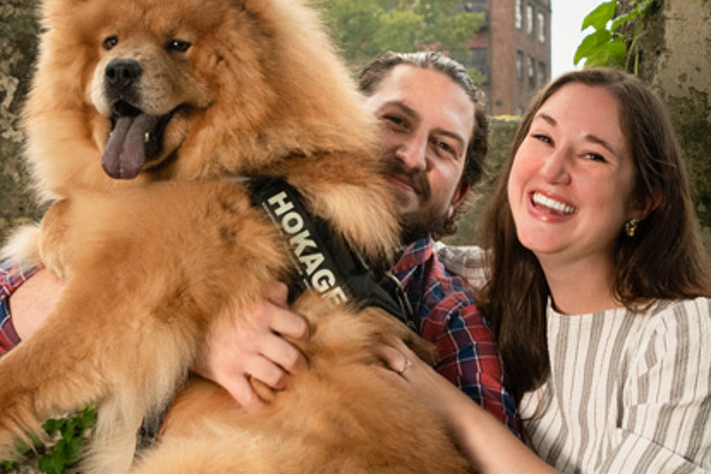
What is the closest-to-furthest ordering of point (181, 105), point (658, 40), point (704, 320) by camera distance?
point (704, 320)
point (181, 105)
point (658, 40)

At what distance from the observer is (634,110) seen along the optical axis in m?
1.92

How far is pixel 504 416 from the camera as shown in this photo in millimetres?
1893

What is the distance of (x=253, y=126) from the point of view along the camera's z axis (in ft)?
6.93

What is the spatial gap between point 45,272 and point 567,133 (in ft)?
3.41

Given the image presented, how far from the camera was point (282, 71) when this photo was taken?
2152 millimetres

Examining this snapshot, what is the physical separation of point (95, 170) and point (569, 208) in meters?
0.93

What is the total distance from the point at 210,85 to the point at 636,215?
0.84 metres

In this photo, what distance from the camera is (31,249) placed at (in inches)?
87.9

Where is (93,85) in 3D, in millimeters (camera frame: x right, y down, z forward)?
(-489, -282, 2045)

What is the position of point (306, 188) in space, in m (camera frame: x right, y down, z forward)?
(-0.09, -0.09, 2.06)

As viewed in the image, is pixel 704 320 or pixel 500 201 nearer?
pixel 704 320

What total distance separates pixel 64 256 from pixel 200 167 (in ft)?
1.01

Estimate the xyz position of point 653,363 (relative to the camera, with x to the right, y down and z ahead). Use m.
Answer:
(0.48, 0.20, 1.70)

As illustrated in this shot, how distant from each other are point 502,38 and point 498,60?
1.15 meters

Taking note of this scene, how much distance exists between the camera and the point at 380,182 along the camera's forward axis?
2.06 m

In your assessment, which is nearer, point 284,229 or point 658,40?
point 284,229

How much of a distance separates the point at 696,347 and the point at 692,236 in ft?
1.00

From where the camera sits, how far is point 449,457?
168cm

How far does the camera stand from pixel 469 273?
240cm

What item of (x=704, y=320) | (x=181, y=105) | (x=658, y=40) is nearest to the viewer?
(x=704, y=320)

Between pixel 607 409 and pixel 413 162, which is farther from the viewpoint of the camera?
pixel 413 162

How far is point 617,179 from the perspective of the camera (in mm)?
1880
